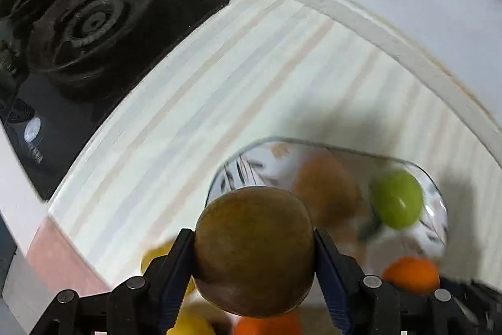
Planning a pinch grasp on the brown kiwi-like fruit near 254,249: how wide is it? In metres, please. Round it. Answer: 0.05 metres
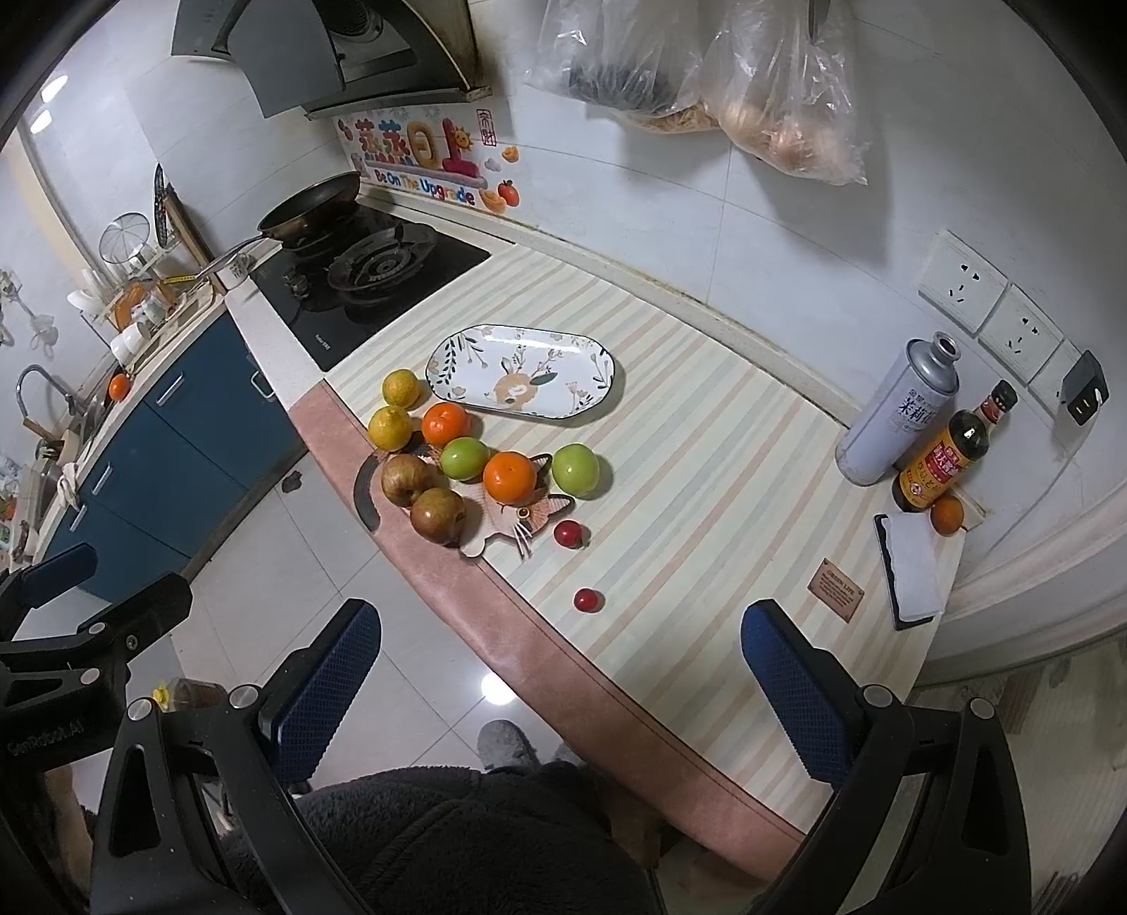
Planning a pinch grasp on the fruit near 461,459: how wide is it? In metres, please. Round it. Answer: 0.06 metres
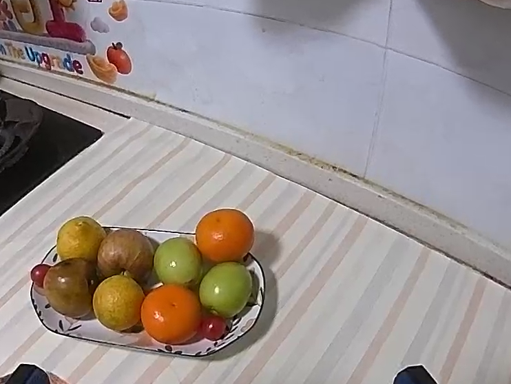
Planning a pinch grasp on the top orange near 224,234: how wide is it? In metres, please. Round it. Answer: 0.06 metres
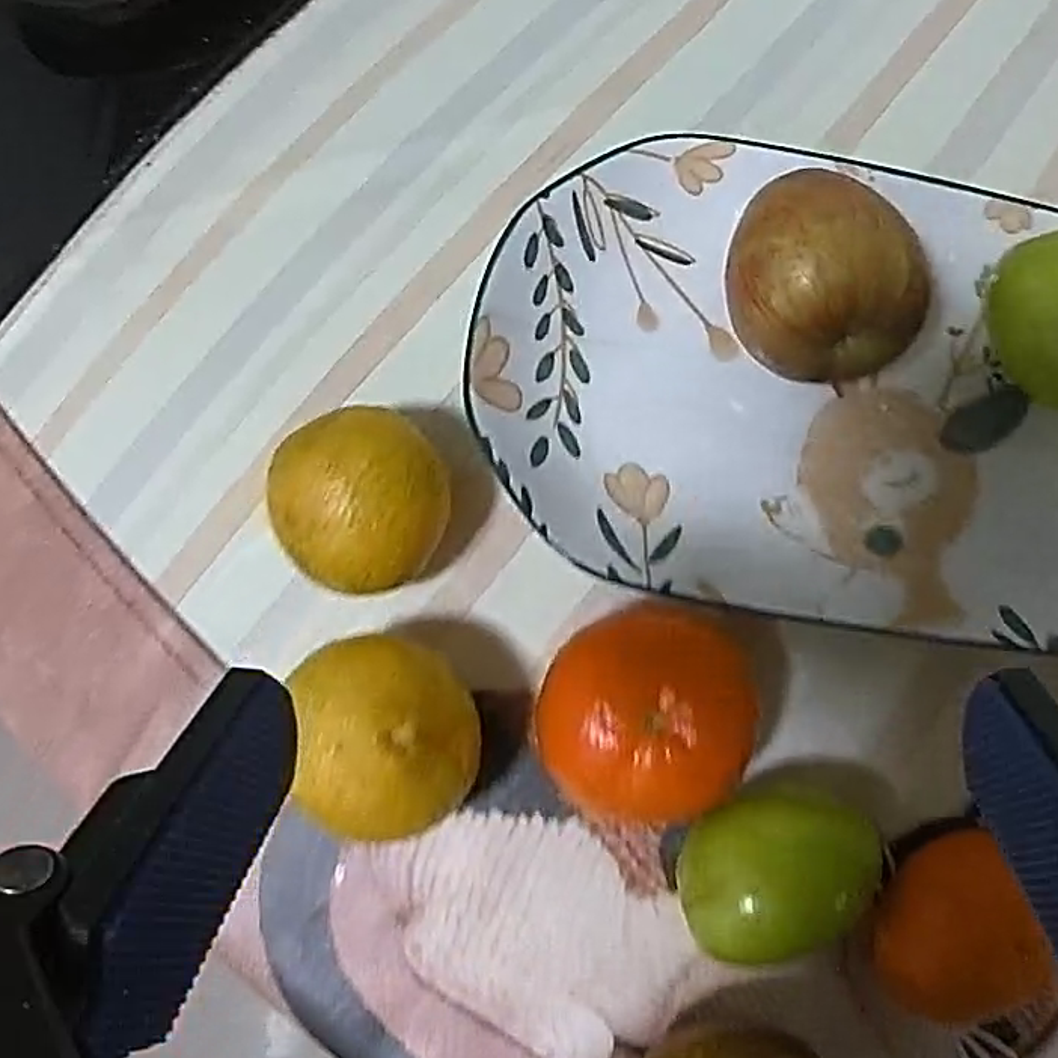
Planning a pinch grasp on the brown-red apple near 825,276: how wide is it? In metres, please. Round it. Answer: 0.06 metres
